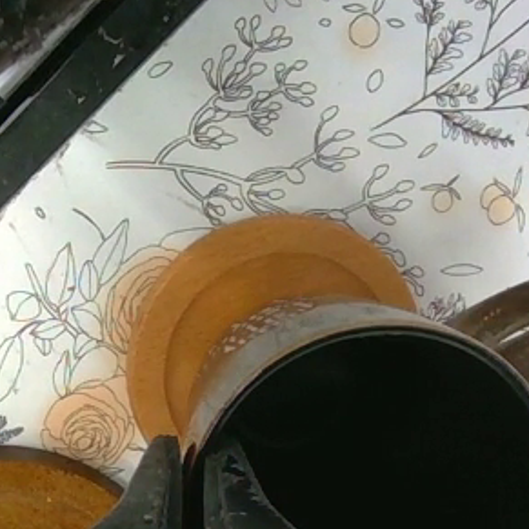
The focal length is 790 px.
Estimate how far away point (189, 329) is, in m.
0.22
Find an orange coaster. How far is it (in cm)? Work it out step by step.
Pixel: (264, 260)
Edge pixels: (127, 369), (368, 241)
Span in the image = sqrt((368 - 127)^2 + (369 - 241)^2) = 273 px
True span: about 7.9 cm
Distance = focal length * true span / span in the image = 790 * 7.9 / 273 = 22.9 cm
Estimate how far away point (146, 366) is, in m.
0.23
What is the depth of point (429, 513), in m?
0.16
